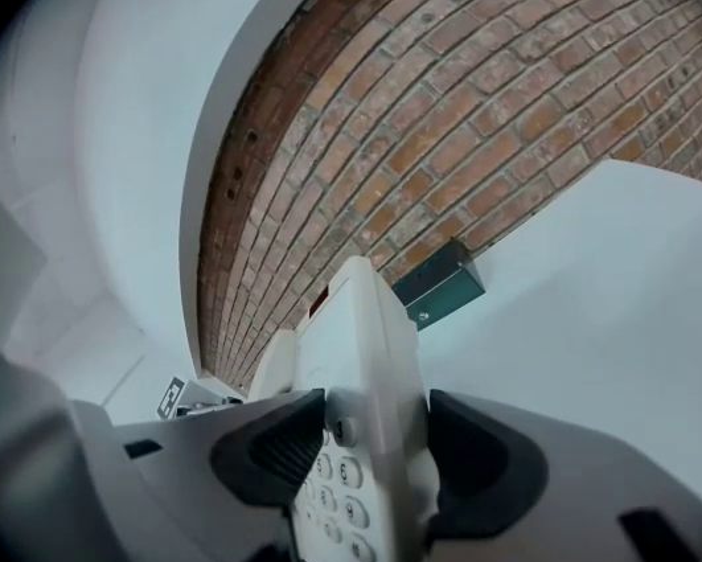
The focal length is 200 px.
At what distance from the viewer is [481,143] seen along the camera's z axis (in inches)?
12.05

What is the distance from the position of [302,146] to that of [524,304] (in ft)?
1.826

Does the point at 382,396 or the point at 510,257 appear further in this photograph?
the point at 510,257

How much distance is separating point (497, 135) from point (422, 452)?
1.620ft

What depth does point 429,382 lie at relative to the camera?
0.950 feet

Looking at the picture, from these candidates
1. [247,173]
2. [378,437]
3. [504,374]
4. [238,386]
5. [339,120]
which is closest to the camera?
[378,437]

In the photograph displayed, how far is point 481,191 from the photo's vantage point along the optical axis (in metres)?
0.351

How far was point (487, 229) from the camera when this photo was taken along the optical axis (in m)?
0.385

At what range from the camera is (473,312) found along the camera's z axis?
313mm

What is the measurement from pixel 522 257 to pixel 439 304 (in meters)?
0.184

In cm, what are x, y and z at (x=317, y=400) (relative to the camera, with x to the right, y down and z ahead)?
(-1.8, 6.0, 9.2)

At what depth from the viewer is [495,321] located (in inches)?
10.27

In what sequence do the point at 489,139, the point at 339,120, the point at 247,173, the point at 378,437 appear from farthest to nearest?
the point at 247,173
the point at 339,120
the point at 489,139
the point at 378,437

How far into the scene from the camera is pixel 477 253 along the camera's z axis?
0.418m

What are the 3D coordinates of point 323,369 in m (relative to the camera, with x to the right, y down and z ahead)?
(-0.017, 0.051, 0.109)

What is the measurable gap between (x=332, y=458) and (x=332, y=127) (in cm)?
53.2

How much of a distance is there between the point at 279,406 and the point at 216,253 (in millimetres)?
875

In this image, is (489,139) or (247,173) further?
(247,173)

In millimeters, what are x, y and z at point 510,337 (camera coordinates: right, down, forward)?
(219, 76, 218)

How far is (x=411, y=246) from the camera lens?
0.473 meters

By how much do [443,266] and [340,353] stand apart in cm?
34.2

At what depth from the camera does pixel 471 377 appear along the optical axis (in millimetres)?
231
